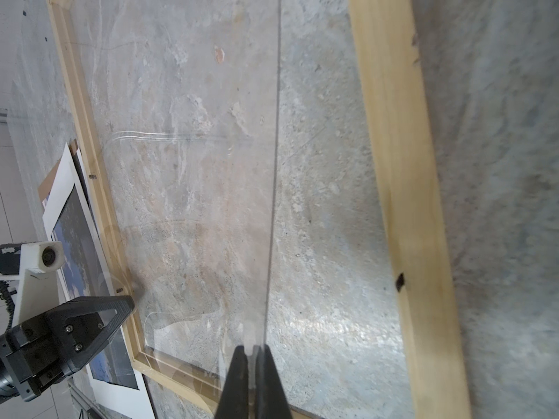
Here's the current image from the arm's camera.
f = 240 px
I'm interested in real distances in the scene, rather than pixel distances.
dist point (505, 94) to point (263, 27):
4.5 in
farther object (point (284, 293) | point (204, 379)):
point (204, 379)
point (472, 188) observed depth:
3.9 in
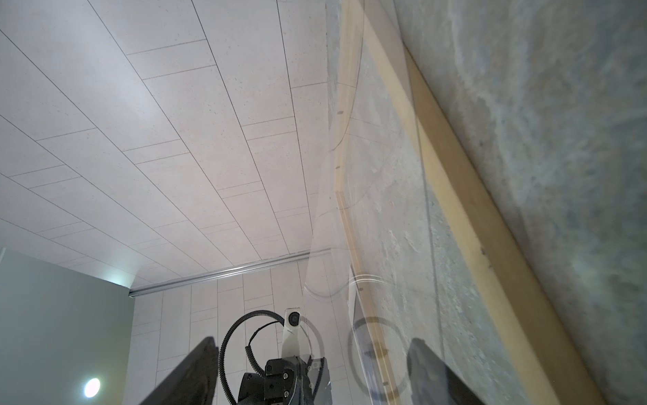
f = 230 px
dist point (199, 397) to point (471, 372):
6.5 in
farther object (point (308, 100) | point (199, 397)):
point (308, 100)
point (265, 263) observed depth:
42.0 in
